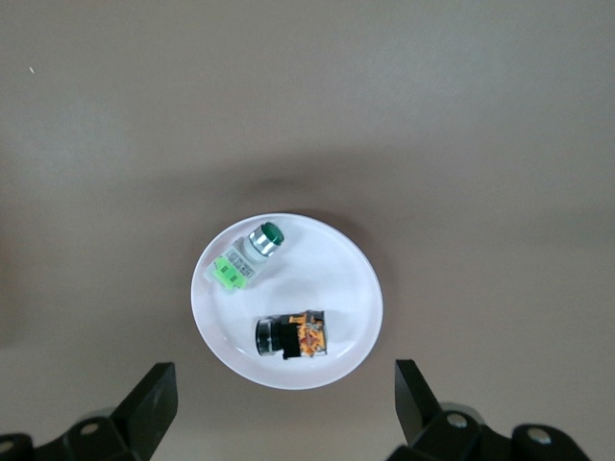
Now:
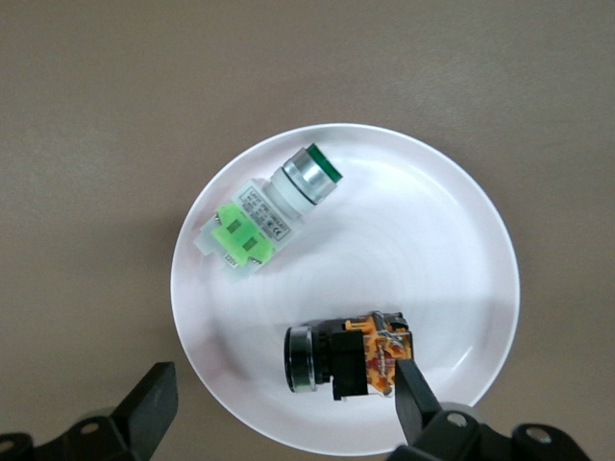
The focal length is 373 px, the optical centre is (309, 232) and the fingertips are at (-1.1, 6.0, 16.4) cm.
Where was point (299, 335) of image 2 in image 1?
[264, 325]
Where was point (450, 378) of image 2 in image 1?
[352, 347]
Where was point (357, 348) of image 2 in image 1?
[293, 333]
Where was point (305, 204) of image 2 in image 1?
[261, 257]
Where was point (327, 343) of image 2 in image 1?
[279, 329]
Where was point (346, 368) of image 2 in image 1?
[288, 343]
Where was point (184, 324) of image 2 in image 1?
[199, 317]
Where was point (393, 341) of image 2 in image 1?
[313, 329]
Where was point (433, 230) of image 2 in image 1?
[339, 265]
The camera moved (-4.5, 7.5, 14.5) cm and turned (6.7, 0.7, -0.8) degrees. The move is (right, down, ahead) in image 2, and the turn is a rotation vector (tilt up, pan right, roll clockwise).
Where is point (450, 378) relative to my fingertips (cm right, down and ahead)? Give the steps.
In image 1: (352, 347)
Lens distortion: small
With the camera's turn undone = (352, 347) rotated by (-6.7, -0.7, 0.8) degrees = (347, 397)
Shift in x = 347 - 450 = -103 px
Pixels from centre = 347 - 309 = 38 px
Depth = (focal length · move right - pixels from centre · move ahead) / shift = (373 · (-4.5) - 38 · 14.5) / (-103) = (-1678.5 - 551) / (-103) = -2229.5 / (-103) = 21.6 cm
Right of the camera = (x - centre x) · depth / focal length = (450 - 309) · 21.6 / 373 = 8.2 cm
Down from the camera = (y - centre y) · depth / focal length = (378 - 232) · 21.6 / 373 = 8.5 cm
Offset = (right, down, depth) - fingertips = (8.2, 8.5, 21.6) - (-1.1, 6.0, 16.4) = (9.3, 2.5, 5.2) cm
Would closing now pinch that exact spot? no
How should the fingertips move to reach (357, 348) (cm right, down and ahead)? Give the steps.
In image 1: (293, 333)
Lens distortion: small
With the camera's turn undone = (293, 333) rotated by (-6.7, -0.7, 0.8) degrees = (286, 381)
Shift in x = 286 - 357 = -71 px
Pixels from centre = 286 - 309 = -23 px
Depth = (focal length · move right - pixels from centre · move ahead) / shift = (373 · (-4.5) - (-23) · 14.5) / (-71) = (-1678.5 - (-333.5)) / (-71) = -1345 / (-71) = 18.9 cm
Right of the camera = (x - centre x) · depth / focal length = (357 - 309) · 18.9 / 373 = 2.4 cm
Down from the camera = (y - centre y) · depth / focal length = (348 - 232) · 18.9 / 373 = 5.9 cm
Offset = (right, down, depth) - fingertips = (2.4, 5.9, 18.9) - (-1.1, 6.0, 16.4) = (3.5, -0.1, 2.5) cm
Would closing now pinch that exact spot? no
